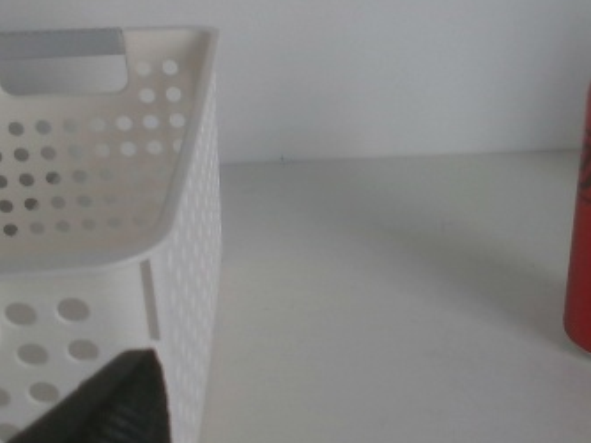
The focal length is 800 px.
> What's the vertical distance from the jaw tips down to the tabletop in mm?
181
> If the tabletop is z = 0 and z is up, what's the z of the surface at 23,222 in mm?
32
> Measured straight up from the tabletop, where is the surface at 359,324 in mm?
0
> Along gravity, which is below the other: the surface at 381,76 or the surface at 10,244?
surface at 10,244
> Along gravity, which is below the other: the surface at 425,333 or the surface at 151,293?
surface at 425,333
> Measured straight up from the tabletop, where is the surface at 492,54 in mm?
86
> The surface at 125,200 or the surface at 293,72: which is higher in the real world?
surface at 293,72
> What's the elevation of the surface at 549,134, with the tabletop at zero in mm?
16
